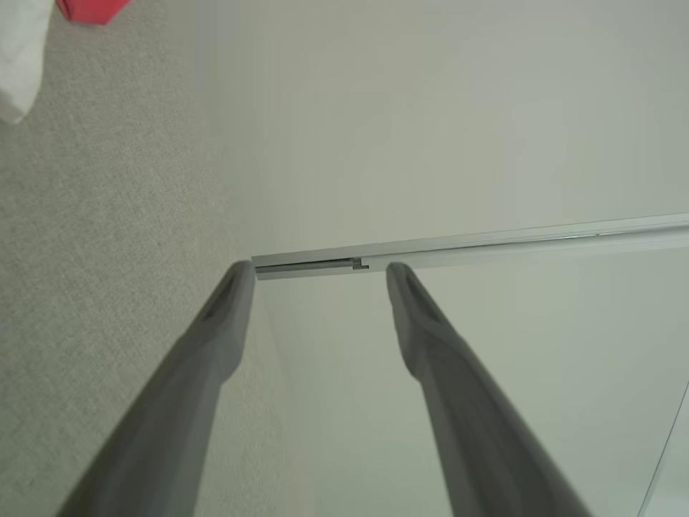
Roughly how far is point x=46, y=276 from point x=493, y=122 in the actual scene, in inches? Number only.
26.5

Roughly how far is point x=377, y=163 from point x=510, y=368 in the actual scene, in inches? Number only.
24.2

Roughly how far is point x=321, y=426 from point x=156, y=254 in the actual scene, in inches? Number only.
36.8

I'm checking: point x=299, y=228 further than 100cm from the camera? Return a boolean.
False

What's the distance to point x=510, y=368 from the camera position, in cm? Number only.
88.9

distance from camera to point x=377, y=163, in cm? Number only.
67.1

